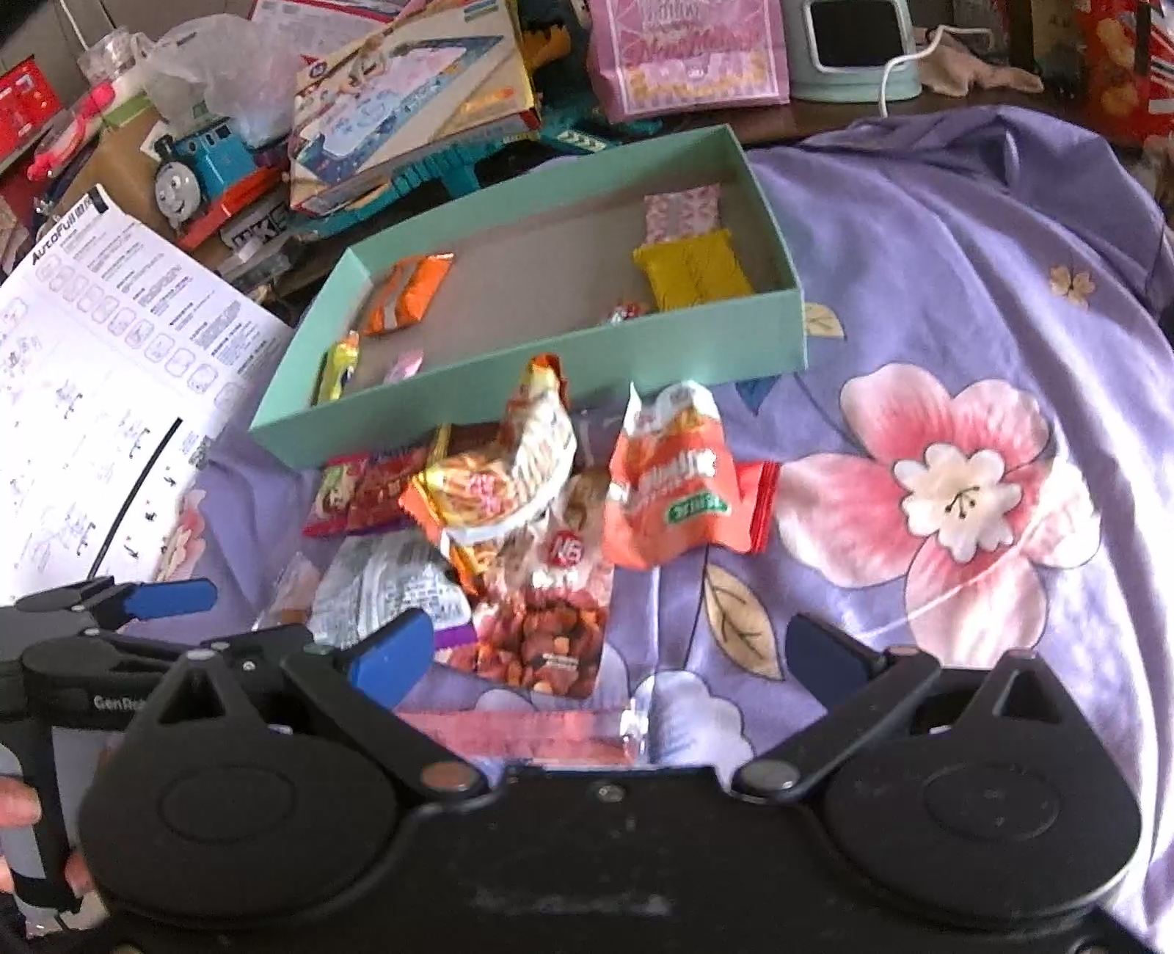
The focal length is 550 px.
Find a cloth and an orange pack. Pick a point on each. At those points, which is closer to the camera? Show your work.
Cloth: pixel (954, 293), depth ≈ 28.4 cm
Orange pack: pixel (672, 481), depth ≈ 24.8 cm
Comparison: 24.8 < 28.4
Closer: orange pack
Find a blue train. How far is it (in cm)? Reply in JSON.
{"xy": [195, 169], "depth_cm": 50.1}
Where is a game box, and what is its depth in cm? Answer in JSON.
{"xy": [412, 80], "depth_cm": 47.3}
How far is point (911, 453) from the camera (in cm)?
24.3
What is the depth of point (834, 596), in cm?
21.7
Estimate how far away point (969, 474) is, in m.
0.225
